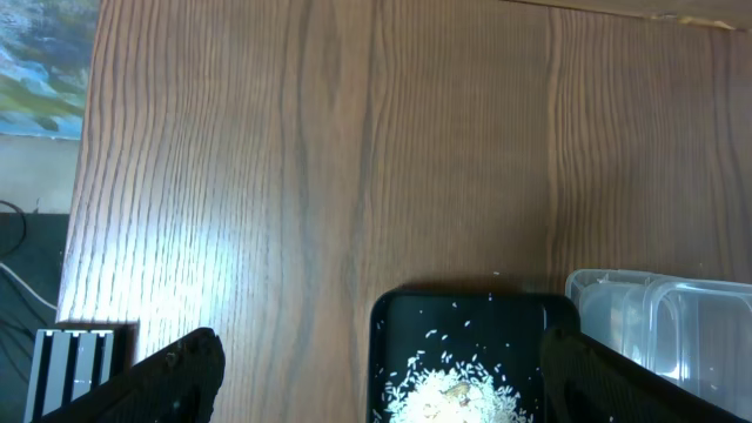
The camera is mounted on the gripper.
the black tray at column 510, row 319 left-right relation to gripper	right
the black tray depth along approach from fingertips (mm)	216
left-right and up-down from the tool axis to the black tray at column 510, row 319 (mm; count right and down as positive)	(128, 183)
